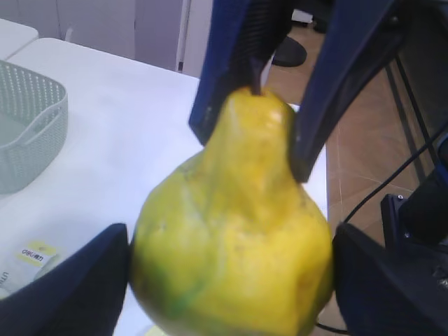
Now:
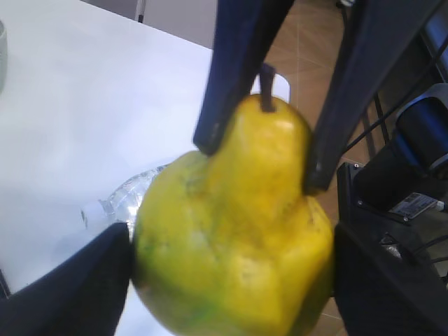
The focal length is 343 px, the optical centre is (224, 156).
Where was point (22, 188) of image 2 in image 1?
[82, 231]
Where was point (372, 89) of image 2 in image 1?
moved
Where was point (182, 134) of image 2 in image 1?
hidden
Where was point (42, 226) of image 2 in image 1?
hidden
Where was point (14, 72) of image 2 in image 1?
[73, 127]
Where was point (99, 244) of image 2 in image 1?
on the gripper
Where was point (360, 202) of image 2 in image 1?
[407, 235]
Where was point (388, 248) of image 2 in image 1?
[440, 283]
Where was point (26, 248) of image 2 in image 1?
hidden
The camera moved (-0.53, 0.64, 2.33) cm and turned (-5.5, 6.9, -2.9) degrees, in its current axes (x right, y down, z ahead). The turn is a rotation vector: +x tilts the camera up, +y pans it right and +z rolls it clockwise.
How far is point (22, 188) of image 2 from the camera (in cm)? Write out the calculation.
Match in image 1: (82, 231)
Lens distortion: small
Corrected for the turn = (82, 231) rotated by (5.5, -6.9, 2.9) degrees = (31, 192)
Parallax in x = 31 - 22 = 9 px, too small to triangulate
Depth ≈ 37.5 cm
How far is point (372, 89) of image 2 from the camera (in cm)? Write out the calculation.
Match in image 1: it moved, so can't triangulate
Depth ≈ 7.8 cm
